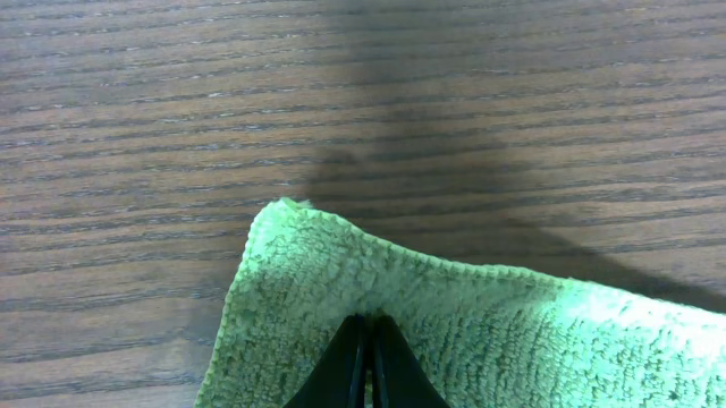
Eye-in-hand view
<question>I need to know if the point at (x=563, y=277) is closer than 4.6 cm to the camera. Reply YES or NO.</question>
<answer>NO.</answer>
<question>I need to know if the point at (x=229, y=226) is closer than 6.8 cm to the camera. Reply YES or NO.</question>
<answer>NO.</answer>
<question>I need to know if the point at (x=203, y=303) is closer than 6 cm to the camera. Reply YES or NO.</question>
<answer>NO.</answer>
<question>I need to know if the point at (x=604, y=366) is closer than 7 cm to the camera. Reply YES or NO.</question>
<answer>NO.</answer>
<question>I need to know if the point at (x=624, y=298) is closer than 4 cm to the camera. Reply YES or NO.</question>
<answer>NO.</answer>
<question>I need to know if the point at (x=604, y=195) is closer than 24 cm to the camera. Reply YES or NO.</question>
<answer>YES.</answer>
